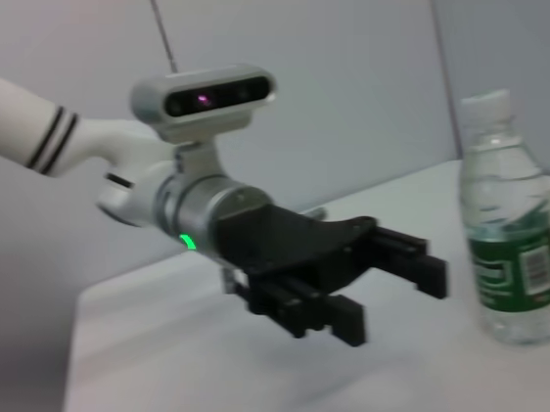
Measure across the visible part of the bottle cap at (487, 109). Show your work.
Real size ≈ 1.9 cm
Edge pixels: (484, 95), (490, 123)
Size in pixels = √((490 - 484)² + (123 - 95)²) = 29 px
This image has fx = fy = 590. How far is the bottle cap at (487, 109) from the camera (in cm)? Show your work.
Distance from the camera = focal length · real size / size in pixels = 590 · 1.9 / 29 = 38.7 cm
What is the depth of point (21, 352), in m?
0.803
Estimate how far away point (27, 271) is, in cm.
78.4
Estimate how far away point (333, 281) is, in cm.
34.7
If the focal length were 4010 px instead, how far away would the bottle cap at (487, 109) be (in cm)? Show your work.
Distance from the camera = focal length · real size / size in pixels = 4010 · 1.9 / 29 = 262.7 cm
